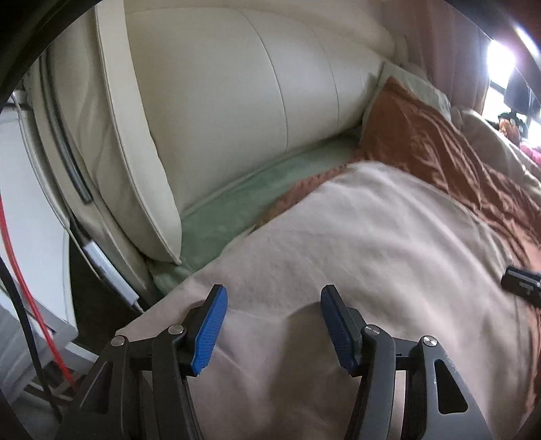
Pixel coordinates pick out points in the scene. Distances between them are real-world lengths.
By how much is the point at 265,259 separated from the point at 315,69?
1.474ft

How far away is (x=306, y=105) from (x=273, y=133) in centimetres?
11.2

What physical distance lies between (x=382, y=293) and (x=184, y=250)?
0.899 feet

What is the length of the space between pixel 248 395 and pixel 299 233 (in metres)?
0.125

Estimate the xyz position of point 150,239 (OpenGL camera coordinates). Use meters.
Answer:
(-0.158, -0.007, -0.240)

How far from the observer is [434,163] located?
39.6cm

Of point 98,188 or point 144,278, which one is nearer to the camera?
point 98,188

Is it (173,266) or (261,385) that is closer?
(261,385)

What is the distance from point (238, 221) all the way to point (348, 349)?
297mm

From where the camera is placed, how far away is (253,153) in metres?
0.368

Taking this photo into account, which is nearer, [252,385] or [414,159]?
[252,385]

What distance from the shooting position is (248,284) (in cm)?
13.8

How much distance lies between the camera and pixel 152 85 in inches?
7.36

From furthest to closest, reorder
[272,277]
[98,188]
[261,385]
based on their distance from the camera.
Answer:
[98,188] → [272,277] → [261,385]

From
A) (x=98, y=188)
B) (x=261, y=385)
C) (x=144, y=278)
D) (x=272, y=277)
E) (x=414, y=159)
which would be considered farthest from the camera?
(x=414, y=159)

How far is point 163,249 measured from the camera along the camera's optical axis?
0.254 m

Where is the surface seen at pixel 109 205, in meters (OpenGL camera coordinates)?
(-0.198, 0.034, -0.194)

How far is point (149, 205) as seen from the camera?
0.707ft

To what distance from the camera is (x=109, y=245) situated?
0.673 feet

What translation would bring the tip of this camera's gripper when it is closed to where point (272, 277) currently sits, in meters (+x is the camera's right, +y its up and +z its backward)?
(0.001, 0.005, -0.011)

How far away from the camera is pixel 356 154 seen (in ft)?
1.738

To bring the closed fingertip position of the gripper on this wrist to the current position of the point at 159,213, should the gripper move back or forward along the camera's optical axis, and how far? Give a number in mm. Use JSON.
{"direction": "forward", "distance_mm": 106}

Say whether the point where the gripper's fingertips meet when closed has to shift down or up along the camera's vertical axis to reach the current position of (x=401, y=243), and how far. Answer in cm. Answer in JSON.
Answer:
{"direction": "up", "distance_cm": 2.6}

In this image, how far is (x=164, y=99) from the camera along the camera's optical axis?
208 millimetres

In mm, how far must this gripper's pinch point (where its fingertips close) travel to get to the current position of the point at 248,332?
32

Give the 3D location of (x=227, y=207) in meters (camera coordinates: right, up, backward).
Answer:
(-0.081, 0.048, -0.367)

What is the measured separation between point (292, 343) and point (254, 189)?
1.089 ft
